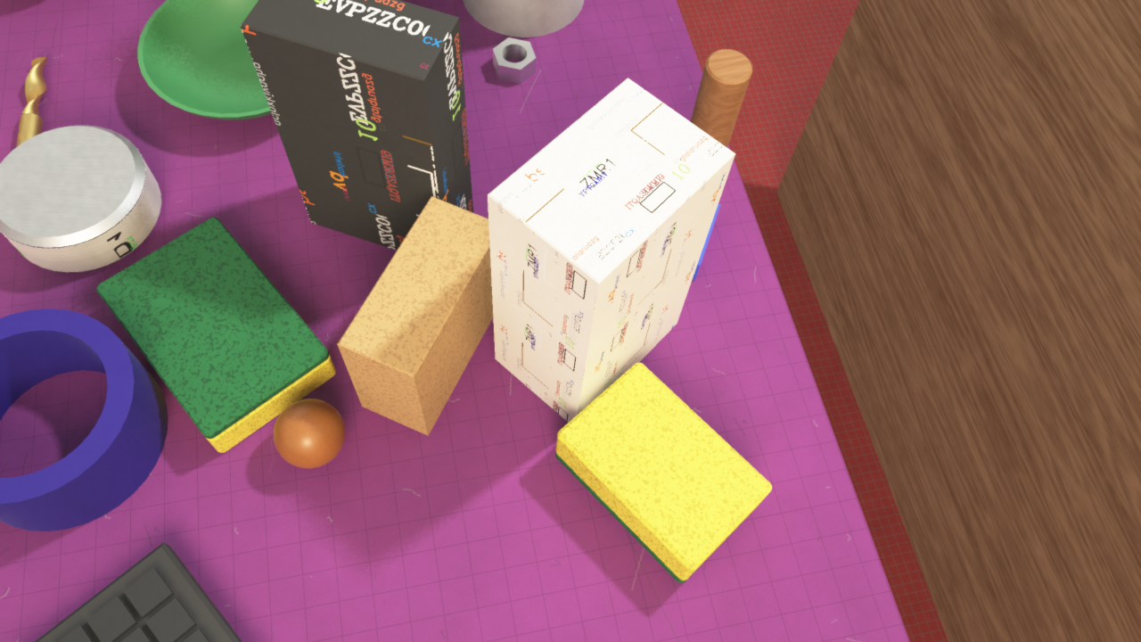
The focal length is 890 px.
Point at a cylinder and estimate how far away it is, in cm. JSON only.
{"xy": [721, 94], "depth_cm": 50.7}
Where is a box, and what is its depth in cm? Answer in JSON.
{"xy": [422, 317], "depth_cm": 42.4}
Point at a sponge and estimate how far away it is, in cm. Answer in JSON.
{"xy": [660, 471], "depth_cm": 44.1}
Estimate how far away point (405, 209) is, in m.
0.49
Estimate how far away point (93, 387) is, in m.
0.48
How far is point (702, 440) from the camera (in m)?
0.45
